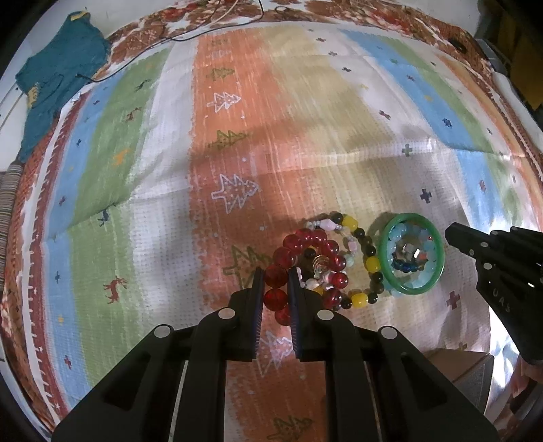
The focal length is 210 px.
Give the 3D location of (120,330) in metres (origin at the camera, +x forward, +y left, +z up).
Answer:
(0.138, 0.146, -0.101)

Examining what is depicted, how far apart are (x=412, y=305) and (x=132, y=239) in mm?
268

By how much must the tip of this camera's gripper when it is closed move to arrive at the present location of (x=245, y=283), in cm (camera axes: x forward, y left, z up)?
(2.6, 2.3, -1.1)

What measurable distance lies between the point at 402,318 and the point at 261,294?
0.141 meters

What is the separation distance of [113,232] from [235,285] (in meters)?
0.140

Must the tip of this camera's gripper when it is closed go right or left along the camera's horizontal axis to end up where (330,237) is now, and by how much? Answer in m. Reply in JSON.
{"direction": "right", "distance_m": 0.046}

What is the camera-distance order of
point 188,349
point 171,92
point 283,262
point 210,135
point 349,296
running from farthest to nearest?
point 171,92
point 210,135
point 349,296
point 283,262
point 188,349

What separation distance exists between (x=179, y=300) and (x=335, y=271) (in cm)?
12.6

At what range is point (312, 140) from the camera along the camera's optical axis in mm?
197

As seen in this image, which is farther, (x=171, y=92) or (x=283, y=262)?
(x=171, y=92)

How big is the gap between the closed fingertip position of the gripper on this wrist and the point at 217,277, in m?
0.053

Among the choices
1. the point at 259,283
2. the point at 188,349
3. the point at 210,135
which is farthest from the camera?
the point at 210,135

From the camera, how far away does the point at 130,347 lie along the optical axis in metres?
0.133

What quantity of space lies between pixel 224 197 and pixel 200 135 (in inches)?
3.38

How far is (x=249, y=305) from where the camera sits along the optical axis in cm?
8.2

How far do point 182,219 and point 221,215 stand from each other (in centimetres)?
3.6

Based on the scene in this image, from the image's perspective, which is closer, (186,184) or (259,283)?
(259,283)

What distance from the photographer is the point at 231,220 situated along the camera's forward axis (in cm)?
17.5

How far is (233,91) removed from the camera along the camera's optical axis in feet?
0.739

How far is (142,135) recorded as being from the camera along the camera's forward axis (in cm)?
20.7

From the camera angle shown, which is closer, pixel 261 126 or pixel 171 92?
pixel 261 126

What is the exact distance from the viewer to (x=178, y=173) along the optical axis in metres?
0.185

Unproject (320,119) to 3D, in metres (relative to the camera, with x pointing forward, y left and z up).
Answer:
(0.207, -0.050, 0.115)

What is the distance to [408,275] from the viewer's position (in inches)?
6.24

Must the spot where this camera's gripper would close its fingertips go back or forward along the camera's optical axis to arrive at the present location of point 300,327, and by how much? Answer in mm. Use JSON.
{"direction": "back", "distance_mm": 60}

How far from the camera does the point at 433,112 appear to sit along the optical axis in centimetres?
22.2

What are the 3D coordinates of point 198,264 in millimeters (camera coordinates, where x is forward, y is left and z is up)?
(160, 63, -33)
